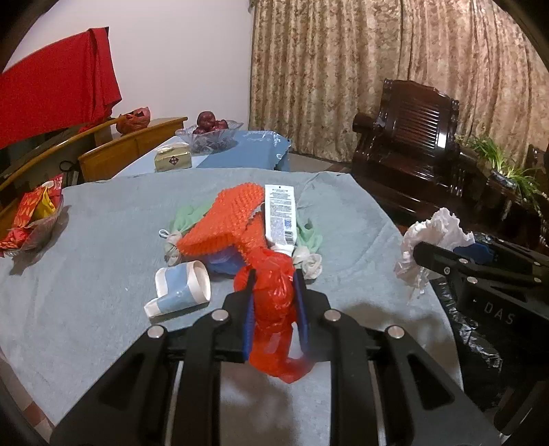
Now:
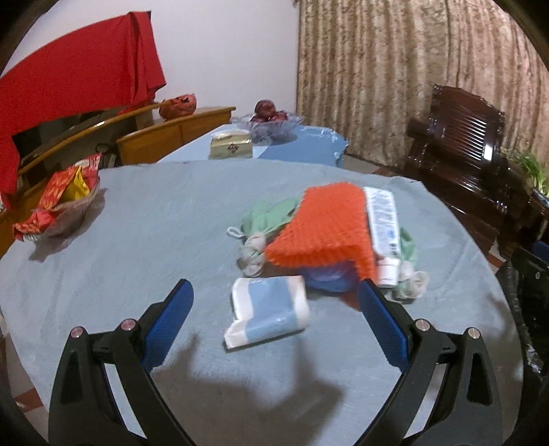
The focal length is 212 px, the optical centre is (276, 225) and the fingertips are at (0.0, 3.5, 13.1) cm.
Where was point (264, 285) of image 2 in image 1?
[174, 271]
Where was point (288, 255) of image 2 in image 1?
[189, 246]
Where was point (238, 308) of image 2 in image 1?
[158, 290]
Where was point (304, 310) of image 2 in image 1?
[197, 286]
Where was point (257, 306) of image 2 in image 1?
[170, 287]
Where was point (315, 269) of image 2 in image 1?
[210, 255]
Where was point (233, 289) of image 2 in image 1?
[156, 276]
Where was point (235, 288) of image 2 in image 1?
[156, 275]
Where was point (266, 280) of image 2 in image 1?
[176, 267]
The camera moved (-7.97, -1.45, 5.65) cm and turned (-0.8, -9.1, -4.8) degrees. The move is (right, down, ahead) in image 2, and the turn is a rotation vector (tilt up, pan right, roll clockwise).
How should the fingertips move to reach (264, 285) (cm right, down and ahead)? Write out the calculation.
Match in image 1: (174, 271)
Lens distortion: too large to triangulate
Depth ≈ 19.8 cm
Right of the camera ≈ -1.2 cm
Down from the camera ≈ 5.8 cm
From the fingertips = (right, down, depth) - fingertips = (-1.2, 5.8, 19.8) - (0.0, 3.5, 13.1) = (-1.2, 2.3, 6.7) cm
Between the fingers? no
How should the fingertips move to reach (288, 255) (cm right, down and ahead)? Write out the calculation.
Match in image 1: (189, 246)
Lens distortion: too large to triangulate
Depth ≈ 20.3 cm
Right of the camera = (x - centre x) · depth / focal length = (288 - 276) · 20.3 / 212 = 1.1 cm
Down from the camera = (y - centre y) · depth / focal length = (255 - 225) · 20.3 / 212 = 2.9 cm
From the fingertips = (right, down, depth) - fingertips = (1.1, 2.9, 20.3) - (0.0, 3.5, 13.1) = (1.1, -0.6, 7.2) cm
Between the fingers? no
